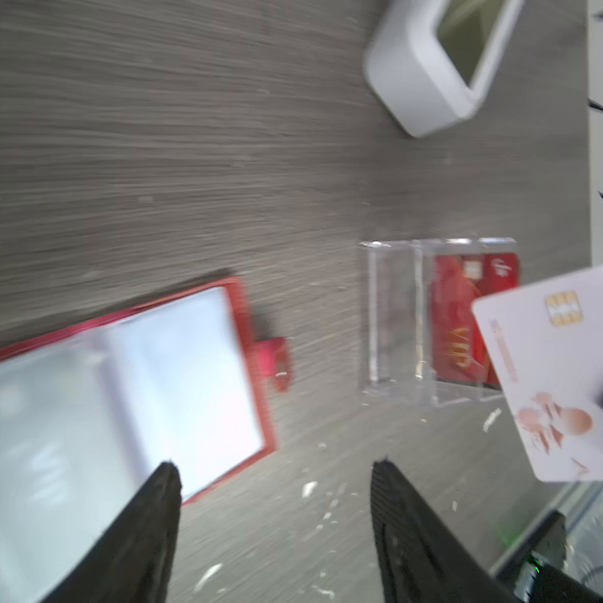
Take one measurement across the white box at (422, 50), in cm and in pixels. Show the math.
Real span ≈ 8.6 cm
Opposite edges: (375, 32), (493, 78)
Span in the image = √((493 - 375)² + (78 - 32)²) = 127 px
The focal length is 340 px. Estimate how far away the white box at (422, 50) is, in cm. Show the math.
Distance from the camera = focal length × real span / span in the image = 340 × 8.6 / 127 = 23.0 cm
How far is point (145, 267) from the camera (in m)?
0.166
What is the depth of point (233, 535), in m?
0.197
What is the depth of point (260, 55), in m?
0.195
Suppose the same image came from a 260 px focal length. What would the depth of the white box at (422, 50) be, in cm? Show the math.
Distance from the camera = focal length × real span / span in the image = 260 × 8.6 / 127 = 17.6 cm
